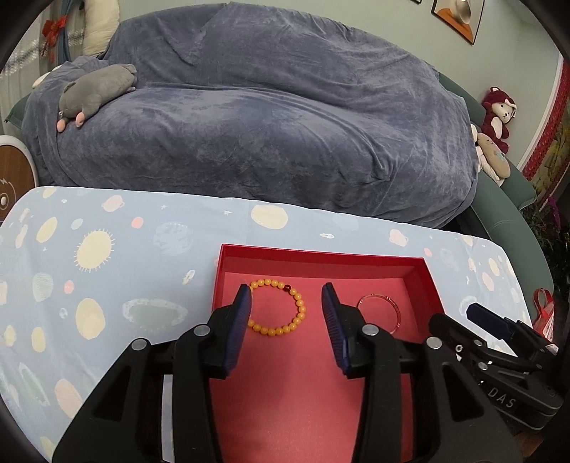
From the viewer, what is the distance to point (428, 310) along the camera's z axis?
20.9 centimetres

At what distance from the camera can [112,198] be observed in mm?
257

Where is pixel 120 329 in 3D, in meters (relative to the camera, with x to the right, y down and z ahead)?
(-0.165, 0.097, 0.156)

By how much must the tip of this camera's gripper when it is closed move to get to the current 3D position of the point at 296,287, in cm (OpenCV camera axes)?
(1.2, 2.6, 10.1)

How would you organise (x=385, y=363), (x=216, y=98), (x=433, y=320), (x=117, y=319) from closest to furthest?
(x=385, y=363) < (x=433, y=320) < (x=117, y=319) < (x=216, y=98)

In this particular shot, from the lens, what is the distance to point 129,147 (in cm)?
55.1

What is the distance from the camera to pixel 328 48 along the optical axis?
2.550ft

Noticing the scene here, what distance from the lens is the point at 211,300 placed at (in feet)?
0.672

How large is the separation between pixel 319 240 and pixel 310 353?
0.481 ft

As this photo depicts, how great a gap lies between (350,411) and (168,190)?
77.7 cm

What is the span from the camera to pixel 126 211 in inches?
9.81

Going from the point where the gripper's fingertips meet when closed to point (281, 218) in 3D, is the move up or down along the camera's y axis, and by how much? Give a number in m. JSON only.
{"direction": "up", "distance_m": 0.053}

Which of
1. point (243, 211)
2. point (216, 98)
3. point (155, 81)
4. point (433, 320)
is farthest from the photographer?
point (155, 81)

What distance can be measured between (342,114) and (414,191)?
1.441ft

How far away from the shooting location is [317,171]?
27.85 inches

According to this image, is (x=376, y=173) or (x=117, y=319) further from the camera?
(x=376, y=173)

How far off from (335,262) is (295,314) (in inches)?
2.67

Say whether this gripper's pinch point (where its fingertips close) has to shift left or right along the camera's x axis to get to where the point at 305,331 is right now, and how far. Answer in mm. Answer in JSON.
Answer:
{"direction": "right", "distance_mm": 20}

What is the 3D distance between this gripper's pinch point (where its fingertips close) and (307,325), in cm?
9.9

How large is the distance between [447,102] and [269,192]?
1156mm

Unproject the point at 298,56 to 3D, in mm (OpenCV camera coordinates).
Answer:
(61, -810, 774)

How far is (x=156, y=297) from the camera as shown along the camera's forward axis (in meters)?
0.190

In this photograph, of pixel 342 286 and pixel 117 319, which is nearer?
pixel 117 319

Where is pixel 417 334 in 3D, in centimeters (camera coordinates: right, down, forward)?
(16.4, 12.8, 21.4)

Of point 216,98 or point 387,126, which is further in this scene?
point 387,126

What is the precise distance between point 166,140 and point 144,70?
0.687 metres

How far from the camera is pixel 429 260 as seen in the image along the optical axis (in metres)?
0.307
